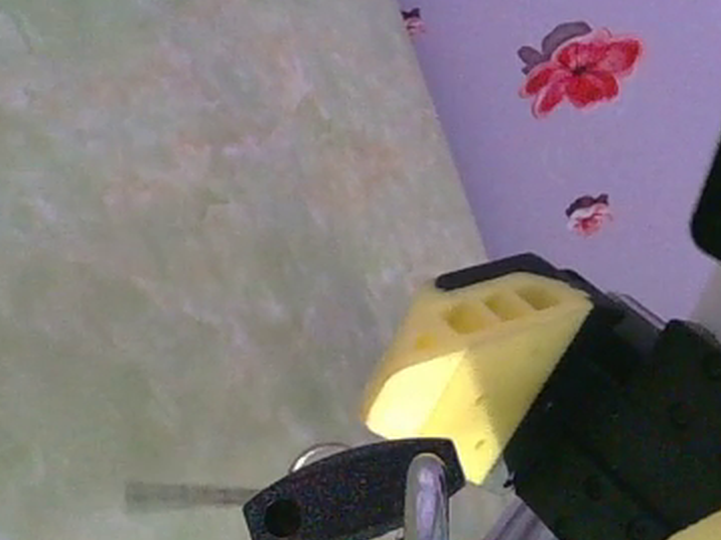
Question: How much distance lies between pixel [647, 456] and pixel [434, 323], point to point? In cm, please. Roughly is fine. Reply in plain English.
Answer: The estimated distance from pixel [434, 323] to pixel [647, 456] is 6 cm.

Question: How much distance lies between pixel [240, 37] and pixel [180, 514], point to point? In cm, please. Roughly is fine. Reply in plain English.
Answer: The estimated distance from pixel [180, 514] to pixel [240, 37] is 27 cm.

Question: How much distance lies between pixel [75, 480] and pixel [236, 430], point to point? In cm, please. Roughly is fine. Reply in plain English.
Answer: The estimated distance from pixel [236, 430] to pixel [75, 480] is 8 cm.

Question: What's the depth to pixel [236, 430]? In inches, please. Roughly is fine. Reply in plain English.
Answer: In camera coordinates, pixel [236, 430] has a depth of 12 in.

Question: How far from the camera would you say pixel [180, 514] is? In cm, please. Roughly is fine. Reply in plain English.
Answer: From the lens, pixel [180, 514] is about 27 cm away.

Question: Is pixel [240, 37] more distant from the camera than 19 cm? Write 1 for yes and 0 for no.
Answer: 1

